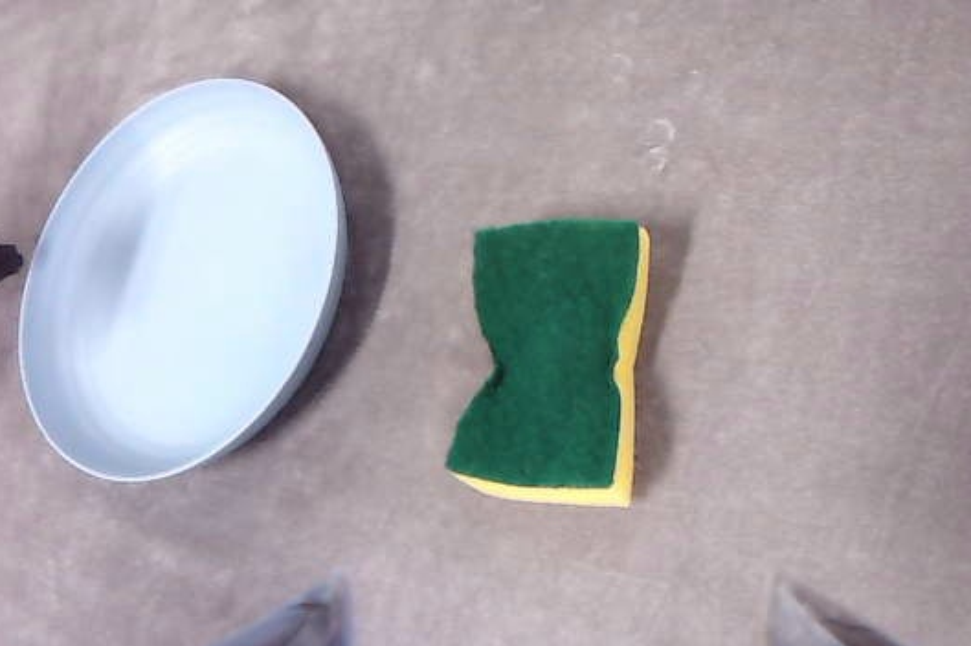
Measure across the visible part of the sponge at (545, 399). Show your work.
Actual size ≈ 10.4 cm
Edge pixels: (538, 501), (558, 221)
Apparent size = √((558 − 538)² + (501 − 221)²) = 281 px
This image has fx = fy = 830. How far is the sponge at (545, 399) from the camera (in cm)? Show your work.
Distance from the camera = focal length × actual size ÷ apparent size = 830 × 10.4 ÷ 281 = 30.7 cm
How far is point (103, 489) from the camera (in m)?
0.42
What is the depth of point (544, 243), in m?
0.31
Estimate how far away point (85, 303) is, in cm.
44.7
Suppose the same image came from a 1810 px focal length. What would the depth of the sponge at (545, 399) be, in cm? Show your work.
Distance from the camera = focal length × actual size ÷ apparent size = 1810 × 10.4 ÷ 281 = 67.0 cm
